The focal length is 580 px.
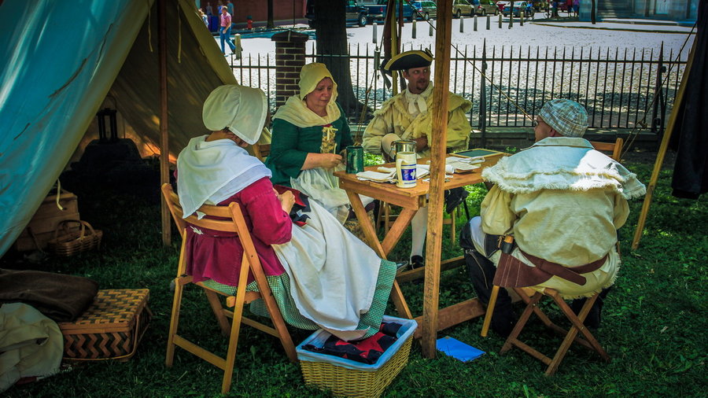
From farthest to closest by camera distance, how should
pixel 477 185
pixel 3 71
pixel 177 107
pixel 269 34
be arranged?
1. pixel 269 34
2. pixel 477 185
3. pixel 177 107
4. pixel 3 71

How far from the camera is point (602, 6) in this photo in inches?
1093

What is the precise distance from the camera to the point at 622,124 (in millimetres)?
10109

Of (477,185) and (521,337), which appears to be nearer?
(521,337)

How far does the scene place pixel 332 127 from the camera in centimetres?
384

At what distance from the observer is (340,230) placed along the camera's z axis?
296 centimetres

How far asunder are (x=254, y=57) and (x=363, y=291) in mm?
13883

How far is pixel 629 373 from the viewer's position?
285 centimetres

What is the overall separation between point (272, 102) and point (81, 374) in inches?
367

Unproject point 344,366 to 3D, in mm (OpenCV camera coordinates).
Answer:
(-40, 730, 2549)

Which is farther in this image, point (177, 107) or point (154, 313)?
point (177, 107)

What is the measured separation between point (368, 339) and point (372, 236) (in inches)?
23.7

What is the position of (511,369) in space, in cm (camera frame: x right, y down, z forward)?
(78, 85, 290)

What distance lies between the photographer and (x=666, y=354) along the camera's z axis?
3018 millimetres

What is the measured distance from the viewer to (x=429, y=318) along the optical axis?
9.59 feet

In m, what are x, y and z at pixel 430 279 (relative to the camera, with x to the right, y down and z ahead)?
(0.38, 0.39, 2.86)

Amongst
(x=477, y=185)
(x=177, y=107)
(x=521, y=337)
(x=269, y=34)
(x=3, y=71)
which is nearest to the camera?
(x=3, y=71)

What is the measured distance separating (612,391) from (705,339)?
0.88 m

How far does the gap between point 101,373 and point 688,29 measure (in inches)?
1000

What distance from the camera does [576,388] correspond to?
272 centimetres

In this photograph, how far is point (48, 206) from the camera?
446 cm

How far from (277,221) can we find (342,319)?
56 centimetres

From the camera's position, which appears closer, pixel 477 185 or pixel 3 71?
pixel 3 71
